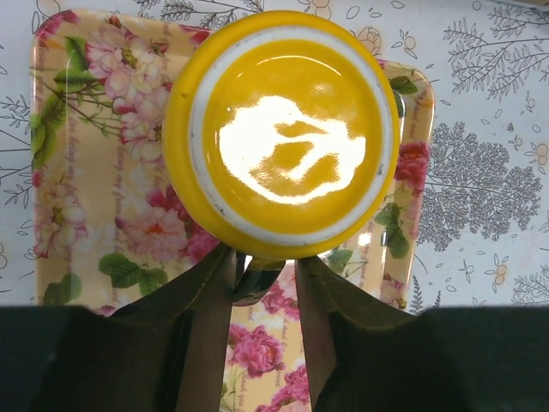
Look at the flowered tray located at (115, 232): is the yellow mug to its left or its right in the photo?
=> right
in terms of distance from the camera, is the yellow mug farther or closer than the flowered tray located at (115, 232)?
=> closer
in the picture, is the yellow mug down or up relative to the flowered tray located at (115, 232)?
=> up
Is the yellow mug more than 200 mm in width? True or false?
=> false
